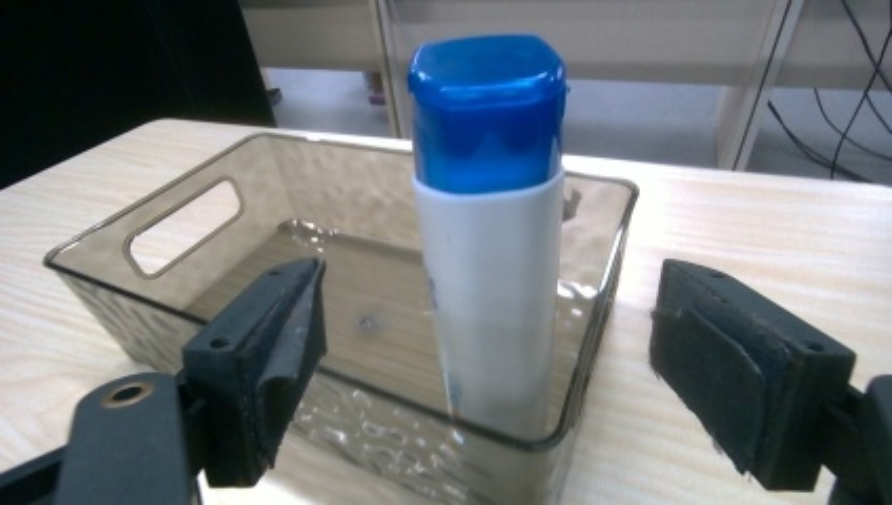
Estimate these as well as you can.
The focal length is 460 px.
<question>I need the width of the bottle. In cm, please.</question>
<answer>3.1 cm.</answer>
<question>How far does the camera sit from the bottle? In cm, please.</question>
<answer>8.6 cm.</answer>
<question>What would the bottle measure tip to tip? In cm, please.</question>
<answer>10.6 cm.</answer>
